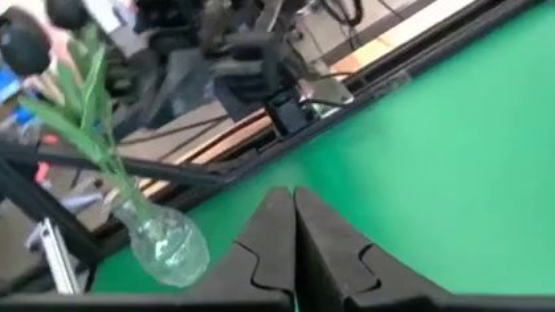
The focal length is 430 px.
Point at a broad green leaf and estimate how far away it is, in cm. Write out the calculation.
Pixel: (81, 139)
Endpoints: (27, 97), (105, 157)
Size in the image = √((105 − 27)² + (157 − 97)²) = 98 px
Real size ≈ 8.8 cm
Distance from the camera = focal length × real size / size in the image = 430 × 8.8 / 98 = 38.6 cm
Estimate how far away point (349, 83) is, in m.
0.615
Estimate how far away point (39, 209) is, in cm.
58.4
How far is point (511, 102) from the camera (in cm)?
43.8
